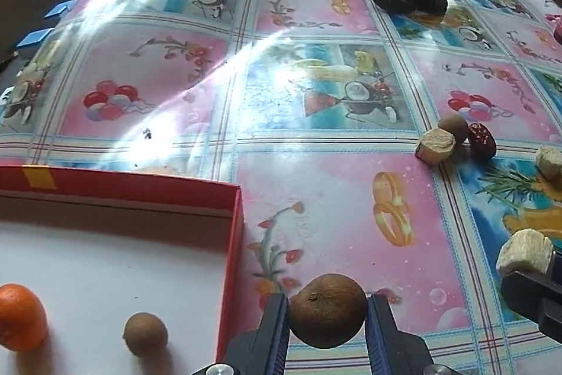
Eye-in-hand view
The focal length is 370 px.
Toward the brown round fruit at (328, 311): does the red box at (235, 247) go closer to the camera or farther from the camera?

closer

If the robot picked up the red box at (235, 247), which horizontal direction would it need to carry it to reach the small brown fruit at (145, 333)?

left

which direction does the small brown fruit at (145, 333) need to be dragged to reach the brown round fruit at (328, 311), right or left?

right

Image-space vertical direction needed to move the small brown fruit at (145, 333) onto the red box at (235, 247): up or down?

up

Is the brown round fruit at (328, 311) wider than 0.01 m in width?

yes

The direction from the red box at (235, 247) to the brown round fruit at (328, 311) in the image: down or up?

down

